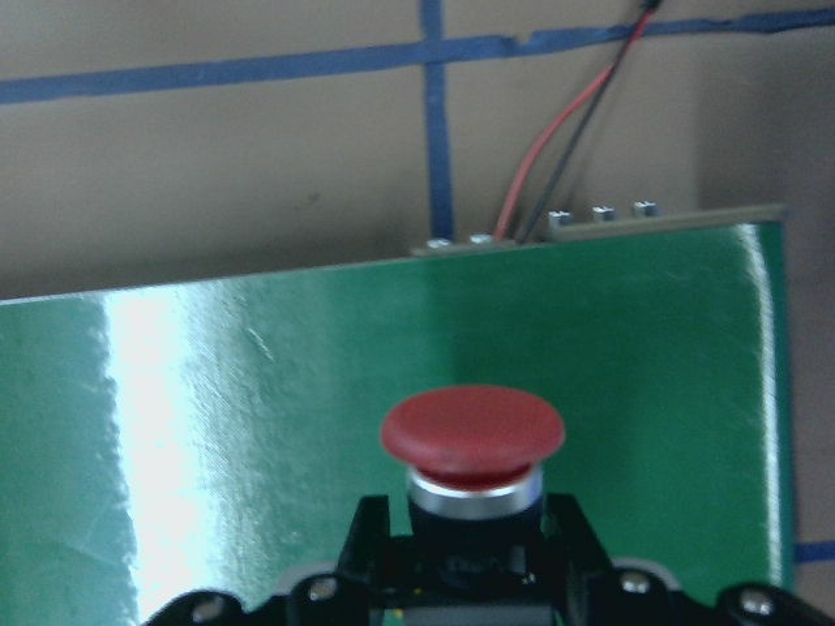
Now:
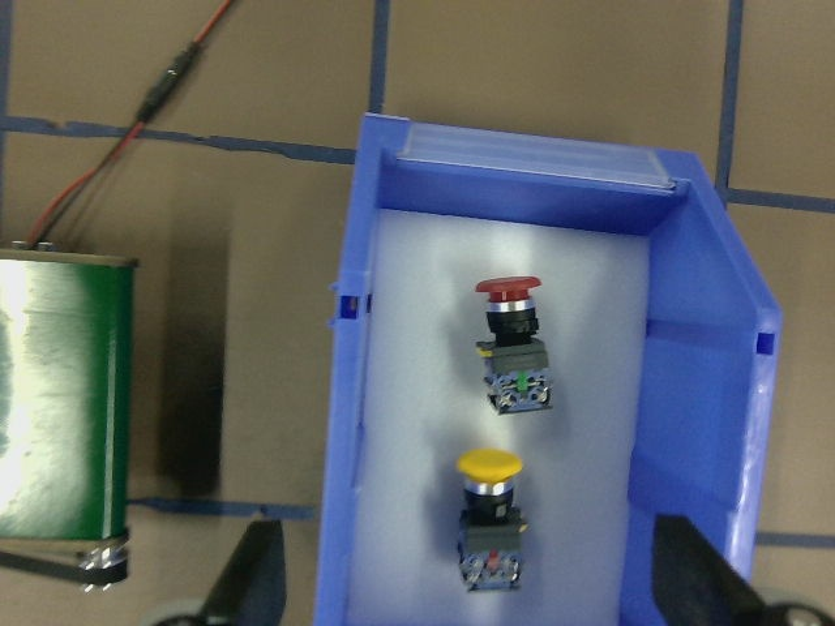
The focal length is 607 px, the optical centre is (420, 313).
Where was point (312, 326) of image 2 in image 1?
hidden
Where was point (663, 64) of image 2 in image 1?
out of view
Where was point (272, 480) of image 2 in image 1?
hidden
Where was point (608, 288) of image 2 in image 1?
out of view
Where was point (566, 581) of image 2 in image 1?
out of view
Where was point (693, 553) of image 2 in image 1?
on the gripper
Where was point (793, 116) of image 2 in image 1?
out of view
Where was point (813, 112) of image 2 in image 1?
out of view
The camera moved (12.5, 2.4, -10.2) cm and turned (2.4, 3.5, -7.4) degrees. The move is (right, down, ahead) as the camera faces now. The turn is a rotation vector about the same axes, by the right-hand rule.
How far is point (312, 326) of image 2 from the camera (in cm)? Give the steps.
In image 1: hidden, so can't triangulate
Estimated depth ≈ 42.5 cm
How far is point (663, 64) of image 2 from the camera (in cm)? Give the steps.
In image 1: out of view, so can't triangulate
Estimated depth ≈ 43.6 cm
